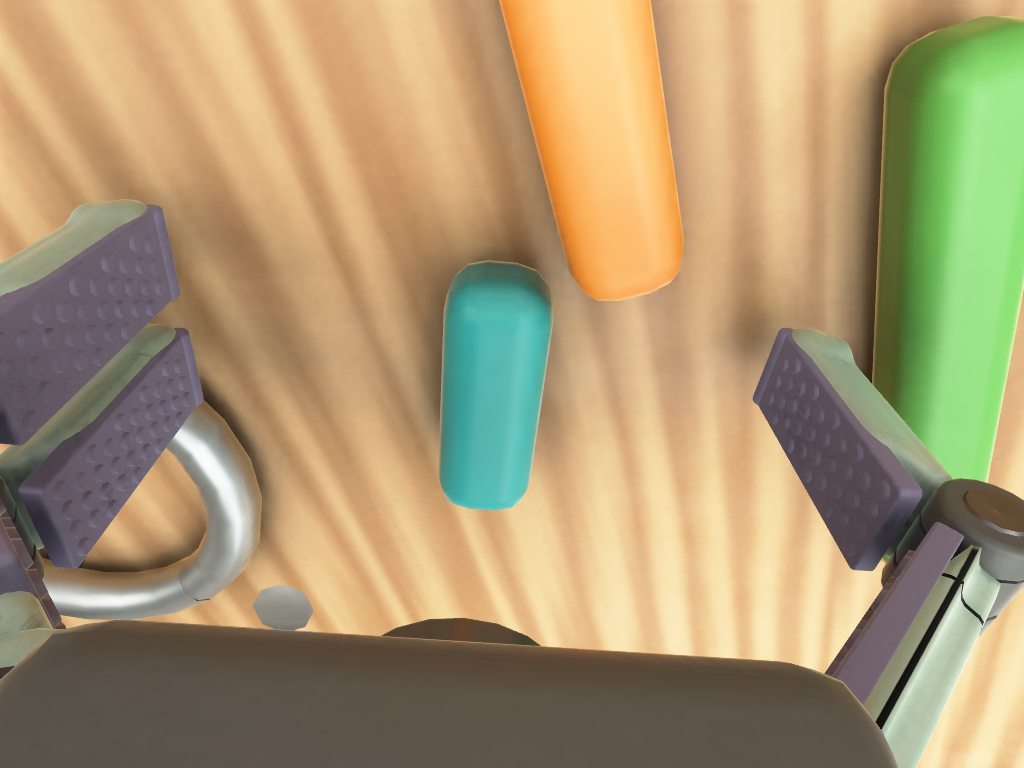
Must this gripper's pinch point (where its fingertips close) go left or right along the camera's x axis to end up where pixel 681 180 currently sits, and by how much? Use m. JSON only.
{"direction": "right", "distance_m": 0.040}

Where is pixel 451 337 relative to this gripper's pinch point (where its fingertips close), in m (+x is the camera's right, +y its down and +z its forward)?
(-0.006, 0.001, -0.008)

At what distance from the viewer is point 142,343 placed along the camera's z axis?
0.122 metres

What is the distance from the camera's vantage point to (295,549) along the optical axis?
0.188 meters

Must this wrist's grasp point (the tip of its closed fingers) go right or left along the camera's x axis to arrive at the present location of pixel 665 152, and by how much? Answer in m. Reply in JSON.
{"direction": "right", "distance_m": 0.031}

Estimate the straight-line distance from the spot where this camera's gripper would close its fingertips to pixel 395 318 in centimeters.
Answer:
2.3

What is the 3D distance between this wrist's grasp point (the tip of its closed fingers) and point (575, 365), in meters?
0.028

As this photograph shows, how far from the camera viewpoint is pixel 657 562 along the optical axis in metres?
0.190

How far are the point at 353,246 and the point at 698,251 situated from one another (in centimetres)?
7.3

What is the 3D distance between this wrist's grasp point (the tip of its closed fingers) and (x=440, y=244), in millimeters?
21

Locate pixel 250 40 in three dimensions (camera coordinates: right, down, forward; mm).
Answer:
(-46, -61, 112)

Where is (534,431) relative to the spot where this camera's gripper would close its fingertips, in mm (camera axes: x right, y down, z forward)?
(11, 20, 6)

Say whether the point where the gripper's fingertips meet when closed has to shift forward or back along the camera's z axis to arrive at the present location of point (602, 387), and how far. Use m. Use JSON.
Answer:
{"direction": "forward", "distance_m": 0.021}

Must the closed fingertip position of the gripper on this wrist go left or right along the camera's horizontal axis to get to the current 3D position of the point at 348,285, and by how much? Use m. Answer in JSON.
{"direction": "left", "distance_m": 0.030}

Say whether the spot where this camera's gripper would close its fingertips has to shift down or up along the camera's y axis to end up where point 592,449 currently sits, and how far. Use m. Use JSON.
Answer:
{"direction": "down", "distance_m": 0.027}

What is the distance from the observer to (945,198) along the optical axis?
106 mm

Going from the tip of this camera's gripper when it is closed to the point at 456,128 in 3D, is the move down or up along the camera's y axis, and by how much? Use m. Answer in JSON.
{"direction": "up", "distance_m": 0.038}

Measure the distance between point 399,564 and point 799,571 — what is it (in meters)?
0.121

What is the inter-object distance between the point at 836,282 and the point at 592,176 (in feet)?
0.222

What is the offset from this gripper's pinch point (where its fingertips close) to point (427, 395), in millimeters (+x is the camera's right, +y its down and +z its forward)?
(-15, 13, 23)
